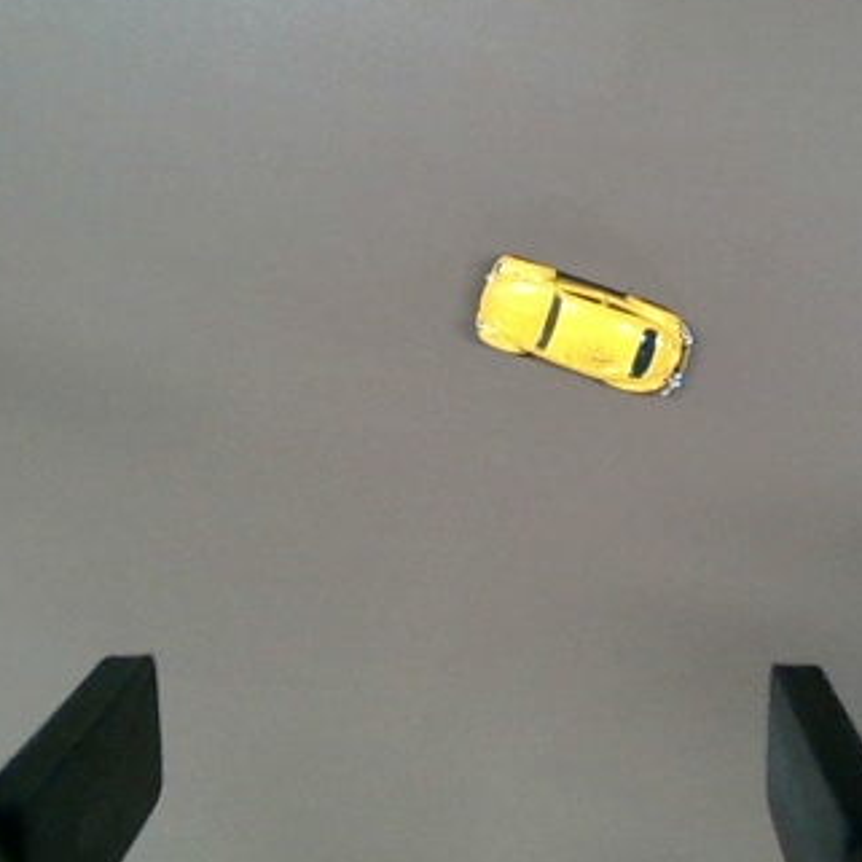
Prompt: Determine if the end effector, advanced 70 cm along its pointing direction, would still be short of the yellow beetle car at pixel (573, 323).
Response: no

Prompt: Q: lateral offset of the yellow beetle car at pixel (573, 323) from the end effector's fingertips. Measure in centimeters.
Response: right: 3.0

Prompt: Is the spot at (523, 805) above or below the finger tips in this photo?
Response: below

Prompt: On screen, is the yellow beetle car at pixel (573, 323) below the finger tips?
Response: no

